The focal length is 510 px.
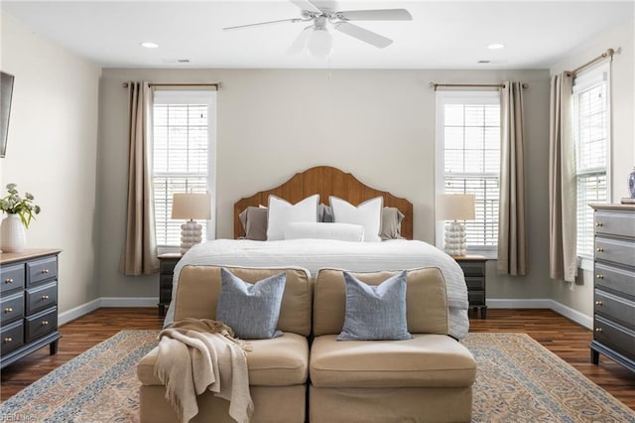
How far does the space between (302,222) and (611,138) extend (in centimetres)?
299

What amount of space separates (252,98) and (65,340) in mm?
3210

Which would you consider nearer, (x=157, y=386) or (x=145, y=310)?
(x=157, y=386)

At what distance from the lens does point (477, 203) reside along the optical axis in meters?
5.96

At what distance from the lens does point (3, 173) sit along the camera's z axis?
13.7 ft

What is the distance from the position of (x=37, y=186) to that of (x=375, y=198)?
340 centimetres

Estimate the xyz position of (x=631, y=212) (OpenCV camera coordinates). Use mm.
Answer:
(2110, 10, 3404)

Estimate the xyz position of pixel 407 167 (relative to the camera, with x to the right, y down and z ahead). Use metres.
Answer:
(1.05, -0.52, 5.93)

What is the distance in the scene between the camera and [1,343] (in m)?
3.39

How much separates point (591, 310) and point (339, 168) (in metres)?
3.00

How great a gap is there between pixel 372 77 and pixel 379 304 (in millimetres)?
3619

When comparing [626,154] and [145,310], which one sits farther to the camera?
[145,310]

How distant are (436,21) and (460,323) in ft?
8.17

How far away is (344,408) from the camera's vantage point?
8.73ft

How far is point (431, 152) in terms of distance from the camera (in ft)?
19.5

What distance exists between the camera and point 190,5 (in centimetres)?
397

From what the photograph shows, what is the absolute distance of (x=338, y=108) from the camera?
593cm

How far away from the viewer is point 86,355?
403 cm

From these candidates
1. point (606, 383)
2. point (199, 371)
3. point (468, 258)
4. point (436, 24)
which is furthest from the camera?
point (468, 258)

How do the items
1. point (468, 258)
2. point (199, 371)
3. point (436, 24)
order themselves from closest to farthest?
1. point (199, 371)
2. point (436, 24)
3. point (468, 258)

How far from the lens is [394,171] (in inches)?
234

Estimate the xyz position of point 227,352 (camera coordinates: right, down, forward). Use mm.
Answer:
(-464, 730, 2615)

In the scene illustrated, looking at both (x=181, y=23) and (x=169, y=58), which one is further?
(x=169, y=58)
